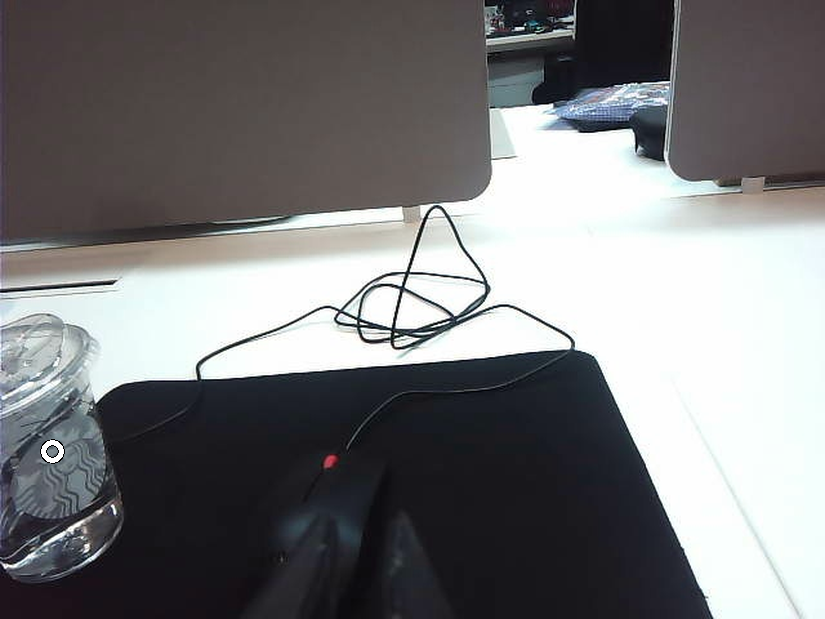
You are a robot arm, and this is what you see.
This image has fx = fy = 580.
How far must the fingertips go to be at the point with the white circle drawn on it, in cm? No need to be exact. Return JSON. {"value_cm": 23}
